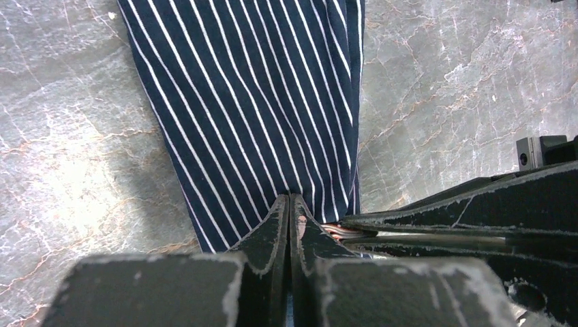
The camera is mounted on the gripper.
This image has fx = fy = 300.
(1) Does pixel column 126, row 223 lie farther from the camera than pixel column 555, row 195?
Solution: yes
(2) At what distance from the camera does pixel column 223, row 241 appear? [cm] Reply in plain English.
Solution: Estimated at 14.1 centimetres.
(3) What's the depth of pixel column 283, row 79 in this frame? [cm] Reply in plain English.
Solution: The depth is 14.3 centimetres.
